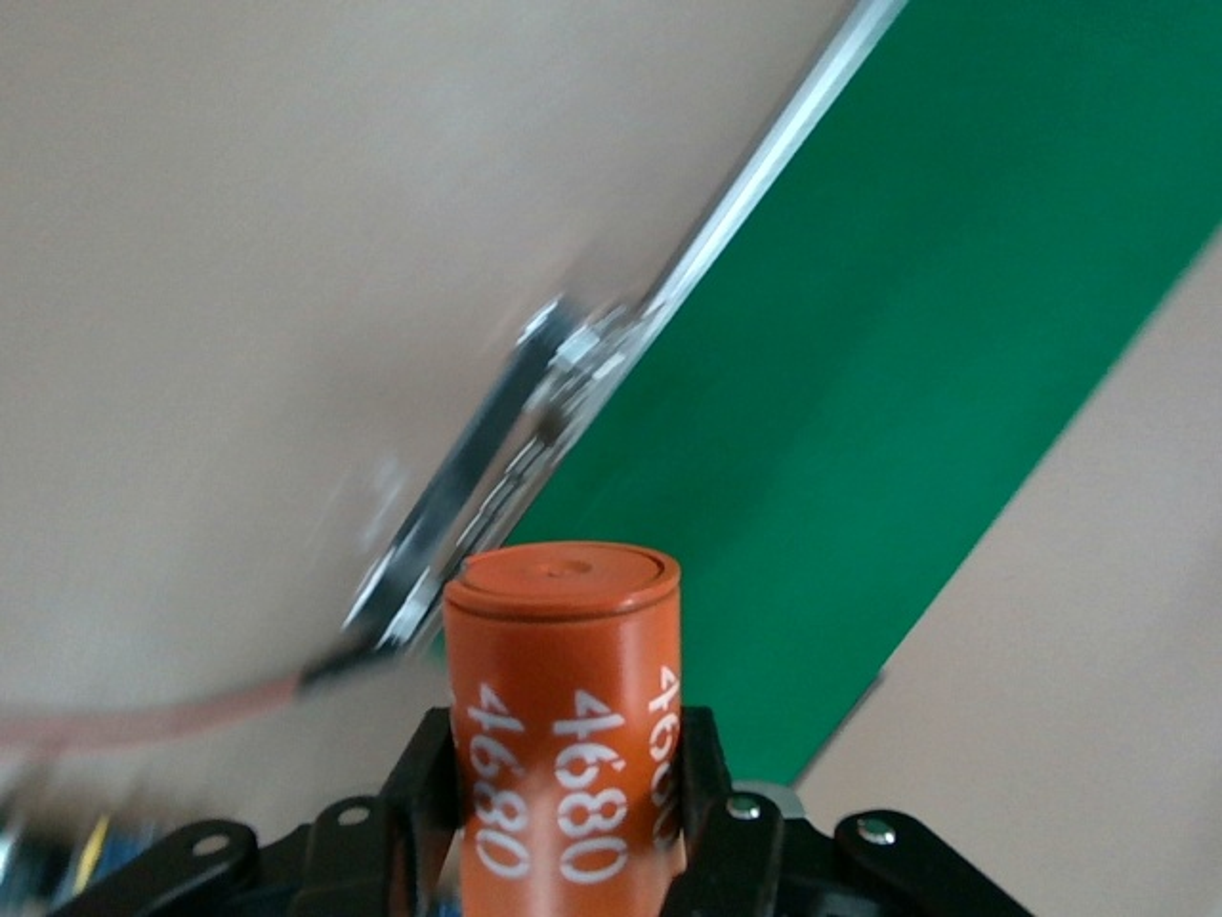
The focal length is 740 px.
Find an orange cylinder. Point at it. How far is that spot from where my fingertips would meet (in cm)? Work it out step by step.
Where the fingertips would meet: pixel (570, 746), depth ~ 16.4 cm
Orange cylinder: pixel (562, 631), depth ~ 11.9 cm
Forward = object depth - fingertip depth = 11.9 - 16.4 = -4.5 cm
Right of the fingertips ~ 0.2 cm
Down from the fingertips ~ -3.6 cm
Distance = sqrt(forward**2 + right**2 + down**2) = sqrt((-4.5)**2 + 0.2**2 + (-3.6)**2) = 5.8 cm
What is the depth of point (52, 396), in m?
0.256
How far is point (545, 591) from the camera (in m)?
0.127
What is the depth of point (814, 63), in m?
0.285
